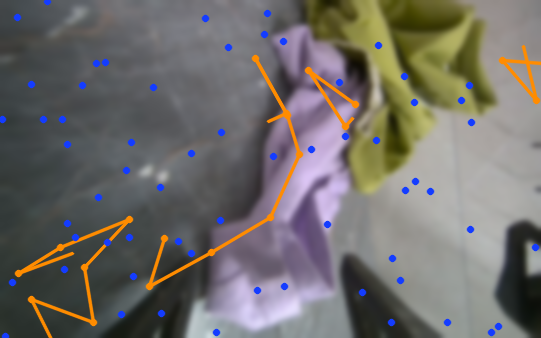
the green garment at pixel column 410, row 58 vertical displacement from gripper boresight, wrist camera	up 9 cm
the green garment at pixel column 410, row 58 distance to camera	22 cm
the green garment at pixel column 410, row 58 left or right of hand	right
